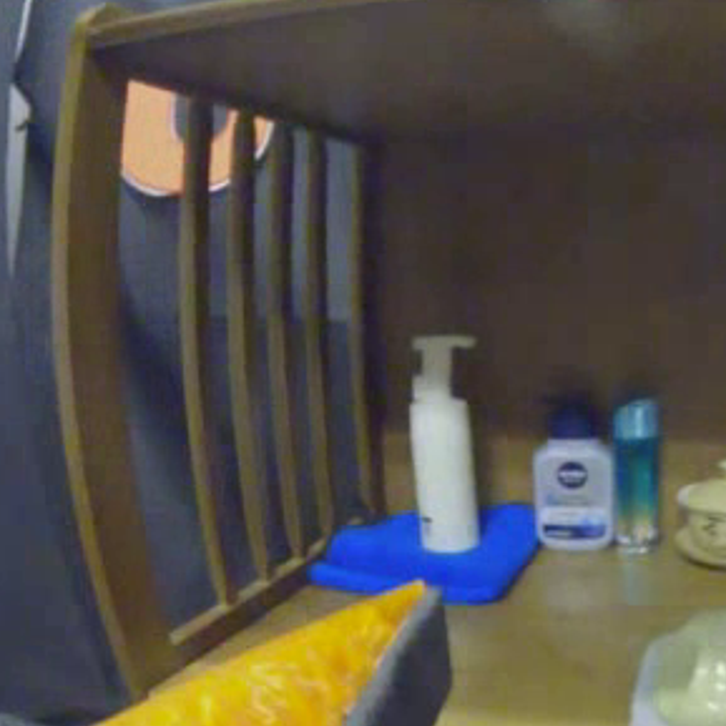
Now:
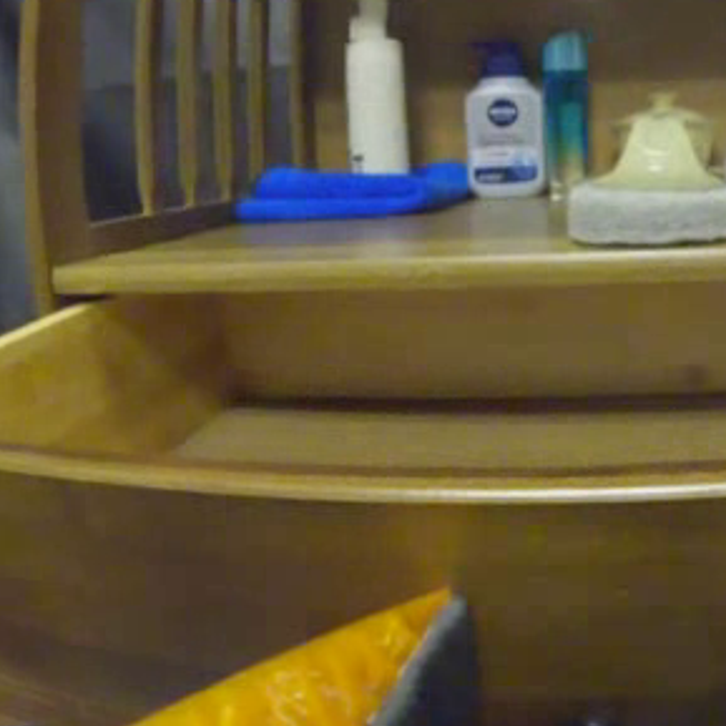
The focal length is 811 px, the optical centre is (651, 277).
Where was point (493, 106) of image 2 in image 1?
[562, 469]
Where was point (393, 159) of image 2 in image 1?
[461, 522]
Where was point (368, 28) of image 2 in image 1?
[431, 389]
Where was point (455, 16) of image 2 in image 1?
[524, 347]
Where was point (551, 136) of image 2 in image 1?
[621, 497]
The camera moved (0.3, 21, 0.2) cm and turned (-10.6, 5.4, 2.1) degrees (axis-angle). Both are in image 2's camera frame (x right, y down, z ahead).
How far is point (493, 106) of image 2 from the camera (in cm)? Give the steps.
Same point in image 1: (562, 469)
Lens distortion: too large to triangulate
Depth by eye ≈ 61.7 cm
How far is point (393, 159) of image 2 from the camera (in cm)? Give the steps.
Same point in image 1: (461, 522)
Lens distortion: too large to triangulate
Depth by eye ≈ 58.5 cm
